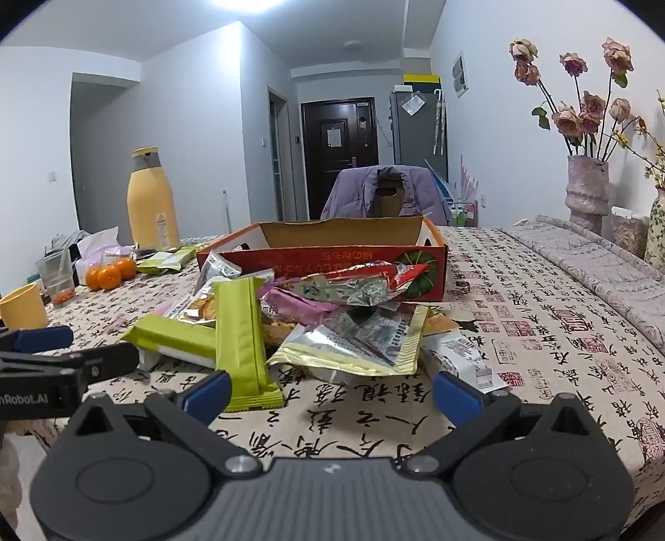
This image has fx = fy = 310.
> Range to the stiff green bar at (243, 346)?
0.23 m
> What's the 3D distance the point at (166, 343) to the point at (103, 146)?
4.11 m
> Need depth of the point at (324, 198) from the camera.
4.82 m
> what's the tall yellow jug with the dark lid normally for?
holding and pouring drinks
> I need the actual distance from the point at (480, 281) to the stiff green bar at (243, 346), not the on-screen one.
0.35 m
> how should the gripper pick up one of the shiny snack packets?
gently, without crushing it
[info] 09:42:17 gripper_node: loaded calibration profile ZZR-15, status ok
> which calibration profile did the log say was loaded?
ZZR-15
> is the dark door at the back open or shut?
shut
